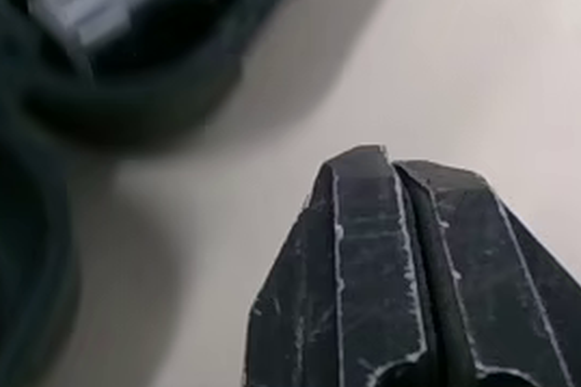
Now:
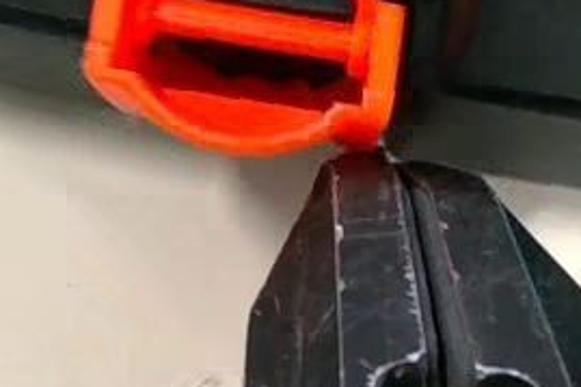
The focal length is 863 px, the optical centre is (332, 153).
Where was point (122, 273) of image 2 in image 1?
out of view
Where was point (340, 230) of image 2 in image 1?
on the gripper
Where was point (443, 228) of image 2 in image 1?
on the gripper
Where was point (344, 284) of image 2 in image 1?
on the gripper
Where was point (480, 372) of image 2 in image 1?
on the gripper
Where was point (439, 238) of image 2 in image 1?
on the gripper
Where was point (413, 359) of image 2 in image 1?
on the gripper
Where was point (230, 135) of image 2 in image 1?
moved
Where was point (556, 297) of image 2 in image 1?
on the gripper
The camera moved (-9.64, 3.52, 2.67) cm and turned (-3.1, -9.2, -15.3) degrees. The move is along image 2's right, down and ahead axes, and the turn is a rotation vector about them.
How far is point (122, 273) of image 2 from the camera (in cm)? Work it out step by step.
Same point in image 1: out of view, so can't triangulate
Estimated depth ~ 11.3 cm
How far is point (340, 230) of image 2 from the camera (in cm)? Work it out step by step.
Same point in image 1: it moves with the camera, so can't triangulate
Estimated depth ~ 7.8 cm
